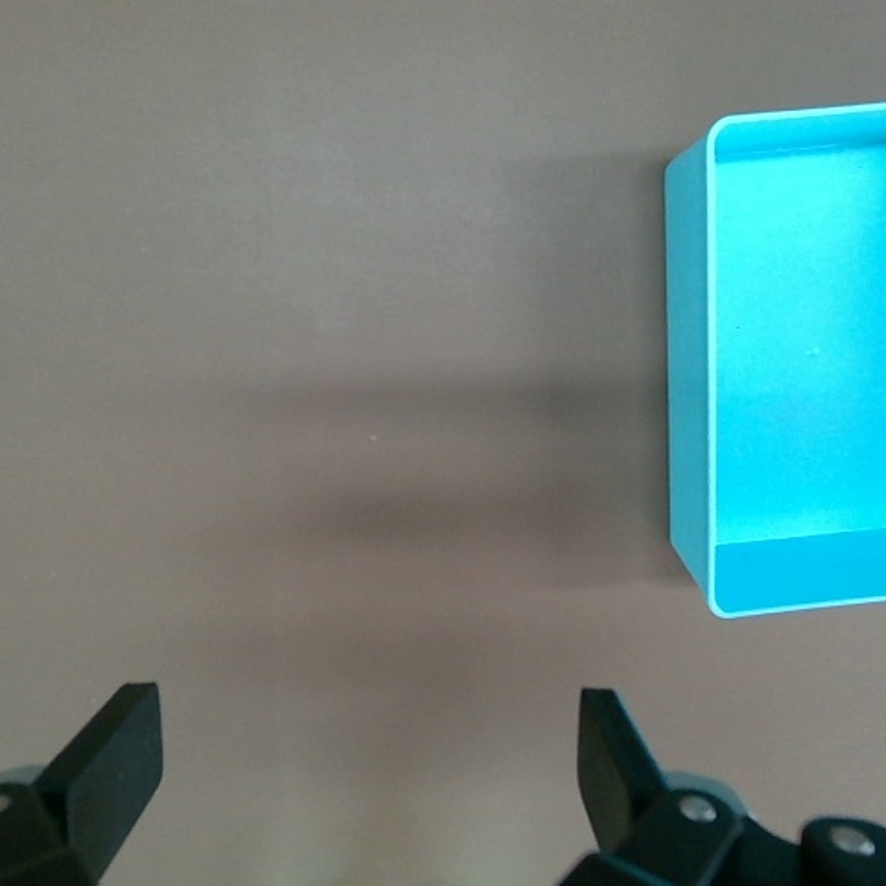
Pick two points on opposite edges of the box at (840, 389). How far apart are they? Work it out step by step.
Real size: about 31.3 cm
Opposite edges: (836, 110), (844, 605)
Size in the image = sqrt((844 - 836)^2 + (605 - 110)^2) = 495 px
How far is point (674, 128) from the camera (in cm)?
50.4
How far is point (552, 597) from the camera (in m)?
0.585
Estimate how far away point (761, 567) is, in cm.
53.3
